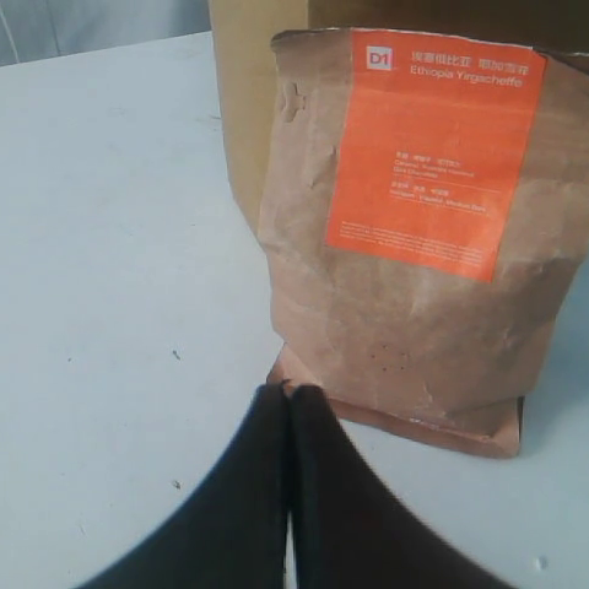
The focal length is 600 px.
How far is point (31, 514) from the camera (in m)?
0.272
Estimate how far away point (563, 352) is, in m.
0.342
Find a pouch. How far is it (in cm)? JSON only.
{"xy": [431, 246], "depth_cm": 24.8}
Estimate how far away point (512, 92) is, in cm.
22.9
